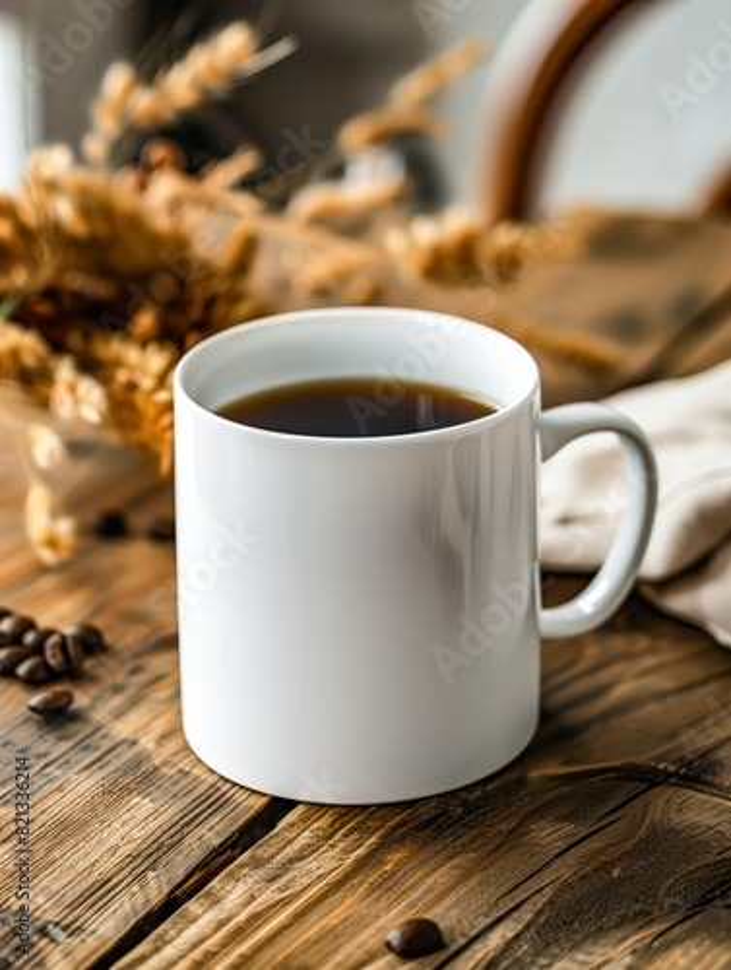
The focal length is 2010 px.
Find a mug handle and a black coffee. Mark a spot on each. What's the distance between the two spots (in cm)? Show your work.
Mug handle: pixel (629, 524), depth ≈ 47.3 cm
Black coffee: pixel (355, 408), depth ≈ 47.7 cm
Offset across the image ≈ 7.0 cm
Depth offset = 47.7 - 47.3 = 0.4 cm
Straight-line distance = √(offset across the image² + depth offset²) = √(7.0² + 0.4²) = 7.0 cm
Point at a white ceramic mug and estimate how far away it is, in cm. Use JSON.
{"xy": [373, 561], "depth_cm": 42.6}
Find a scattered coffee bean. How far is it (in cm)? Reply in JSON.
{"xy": [415, 937], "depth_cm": 40.6}
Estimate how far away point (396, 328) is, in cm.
48.0
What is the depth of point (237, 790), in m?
0.46
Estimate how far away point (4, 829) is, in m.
0.45
